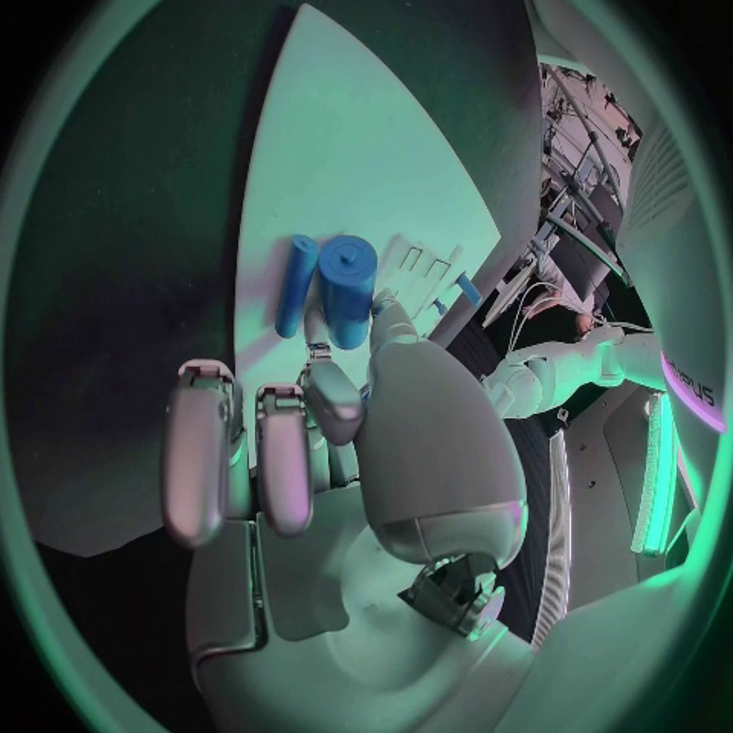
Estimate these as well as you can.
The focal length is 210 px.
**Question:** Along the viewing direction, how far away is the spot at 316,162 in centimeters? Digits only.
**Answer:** 7.5

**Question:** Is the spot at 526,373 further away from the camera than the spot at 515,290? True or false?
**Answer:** false

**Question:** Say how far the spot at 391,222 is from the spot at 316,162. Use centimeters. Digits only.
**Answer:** 7.0

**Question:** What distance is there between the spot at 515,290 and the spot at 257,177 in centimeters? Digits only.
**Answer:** 182.2

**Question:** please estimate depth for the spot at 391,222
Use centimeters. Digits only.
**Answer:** 13.1

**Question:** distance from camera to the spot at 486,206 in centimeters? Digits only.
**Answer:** 19.1

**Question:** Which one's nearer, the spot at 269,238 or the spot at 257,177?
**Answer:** spot at 257,177

